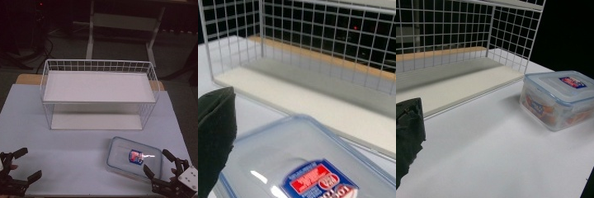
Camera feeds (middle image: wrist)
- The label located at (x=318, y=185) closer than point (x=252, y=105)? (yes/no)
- Yes
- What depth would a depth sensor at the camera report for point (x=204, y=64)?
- 56.5 cm
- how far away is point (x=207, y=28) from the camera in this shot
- 76.6 cm
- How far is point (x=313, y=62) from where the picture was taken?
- 57.8 cm
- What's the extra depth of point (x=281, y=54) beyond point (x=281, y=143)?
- 37.6 cm
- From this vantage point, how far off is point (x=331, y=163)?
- 21.5 cm
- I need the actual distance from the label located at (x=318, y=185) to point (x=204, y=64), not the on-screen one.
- 46.5 cm
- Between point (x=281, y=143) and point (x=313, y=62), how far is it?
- 37.0 cm
